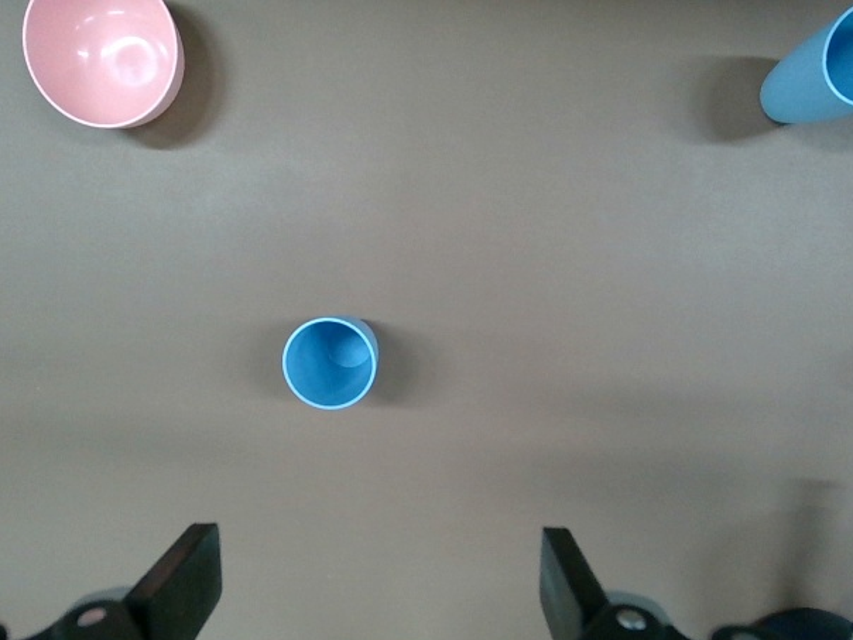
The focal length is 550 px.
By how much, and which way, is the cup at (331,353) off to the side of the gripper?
0.078 metres to the left.
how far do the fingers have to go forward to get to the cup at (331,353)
0.403 metres.
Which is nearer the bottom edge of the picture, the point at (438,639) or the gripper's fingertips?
The point at (438,639).
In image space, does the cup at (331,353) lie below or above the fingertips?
Above.
